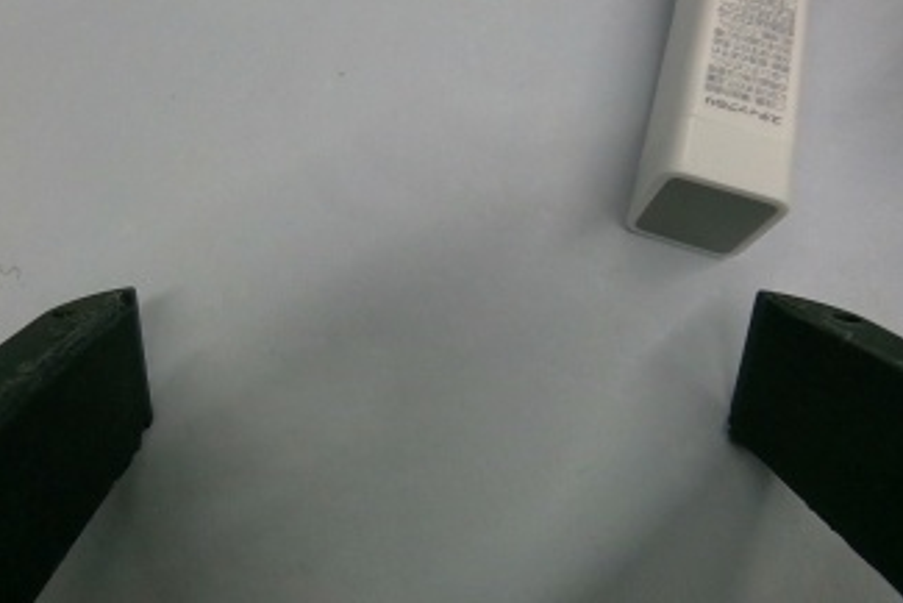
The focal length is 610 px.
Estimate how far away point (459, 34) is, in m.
0.137
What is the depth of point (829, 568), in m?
0.081
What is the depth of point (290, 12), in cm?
14.1
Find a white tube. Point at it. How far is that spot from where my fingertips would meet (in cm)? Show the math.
Where the fingertips would meet: at (437, 310), depth ≈ 11.4 cm
White tube: at (726, 90), depth ≈ 10.2 cm
Forward = object depth - fingertip depth = 10.2 - 11.4 = -1.2 cm
Right of the fingertips ≈ 4.8 cm
Down from the fingertips ≈ -3.8 cm
Straight-line distance = sqrt(forward^2 + right^2 + down^2) = sqrt((-1.2)^2 + 4.8^2 + (-3.8)^2) = 6.2 cm
